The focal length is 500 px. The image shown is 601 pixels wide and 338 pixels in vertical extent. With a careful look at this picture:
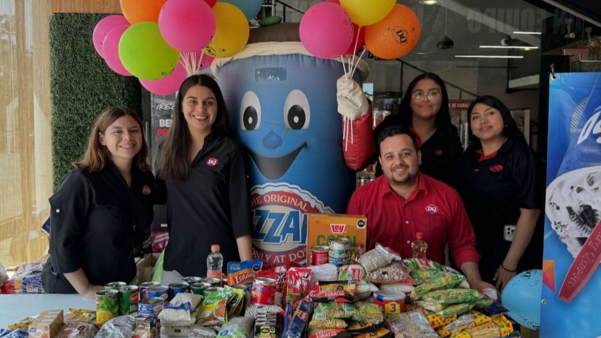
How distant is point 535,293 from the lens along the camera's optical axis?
7.11 feet

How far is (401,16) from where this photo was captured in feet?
8.19

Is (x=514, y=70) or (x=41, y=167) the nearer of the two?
(x=41, y=167)

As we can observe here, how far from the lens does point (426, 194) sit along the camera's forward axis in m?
2.58

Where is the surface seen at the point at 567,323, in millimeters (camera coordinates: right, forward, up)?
(1035, 1932, -598)

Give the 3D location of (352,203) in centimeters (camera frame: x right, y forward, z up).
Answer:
(28, 266, -18)

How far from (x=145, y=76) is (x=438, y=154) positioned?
1.74 meters

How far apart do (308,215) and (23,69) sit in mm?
4136

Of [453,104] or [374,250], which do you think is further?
[453,104]

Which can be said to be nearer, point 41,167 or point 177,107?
point 177,107

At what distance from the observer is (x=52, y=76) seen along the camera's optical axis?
4879mm

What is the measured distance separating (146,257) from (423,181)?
2.36 meters

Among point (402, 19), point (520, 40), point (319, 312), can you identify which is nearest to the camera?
point (319, 312)

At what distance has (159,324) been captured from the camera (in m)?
1.61

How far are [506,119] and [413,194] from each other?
0.75m

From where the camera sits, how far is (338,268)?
1.96 metres

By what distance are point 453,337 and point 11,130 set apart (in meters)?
4.98

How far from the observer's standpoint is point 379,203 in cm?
260

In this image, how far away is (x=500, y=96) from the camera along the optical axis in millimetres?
8695

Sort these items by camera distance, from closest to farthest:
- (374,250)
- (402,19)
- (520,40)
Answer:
(374,250)
(402,19)
(520,40)

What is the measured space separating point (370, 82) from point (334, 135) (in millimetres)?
6099

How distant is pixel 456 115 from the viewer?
8.22 metres

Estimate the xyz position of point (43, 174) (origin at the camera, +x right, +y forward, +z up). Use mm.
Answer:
(-2666, 5172, -54)
